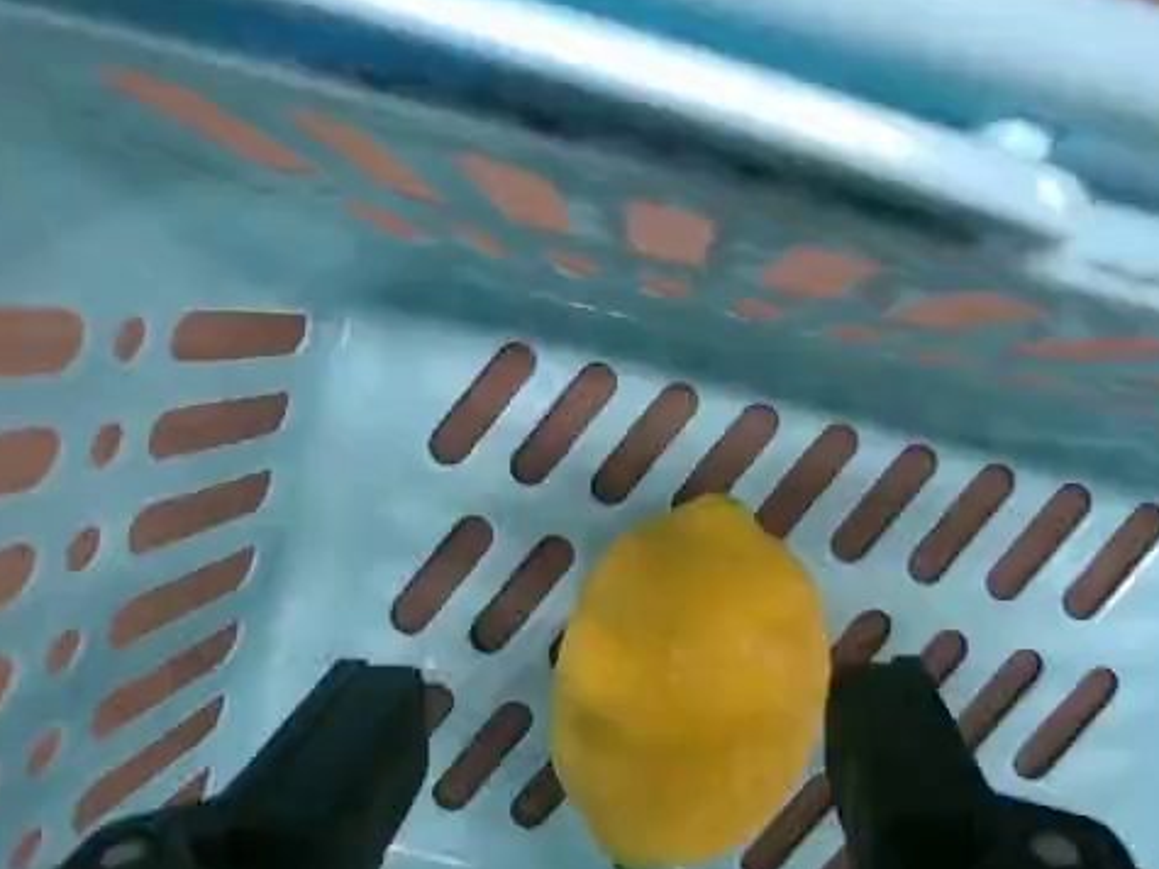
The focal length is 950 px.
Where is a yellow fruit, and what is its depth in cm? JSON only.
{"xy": [686, 679], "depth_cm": 19.5}
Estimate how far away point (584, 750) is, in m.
0.206
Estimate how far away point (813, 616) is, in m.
0.210
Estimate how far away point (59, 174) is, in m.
0.124
